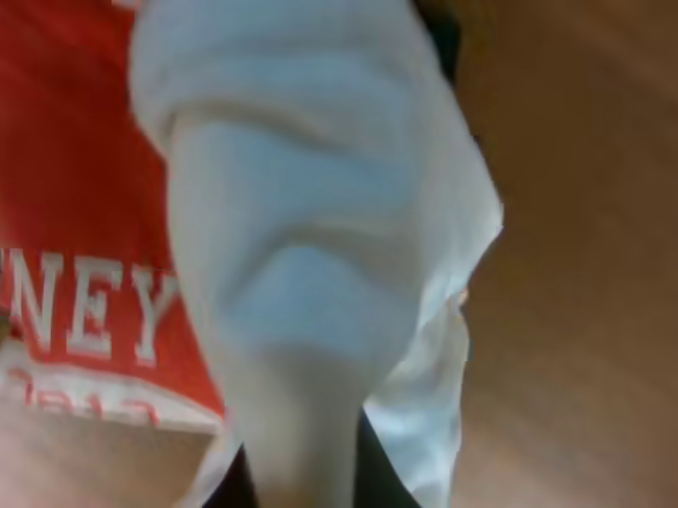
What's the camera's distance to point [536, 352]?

341 mm

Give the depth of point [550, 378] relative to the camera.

342 mm

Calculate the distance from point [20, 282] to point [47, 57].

85 mm

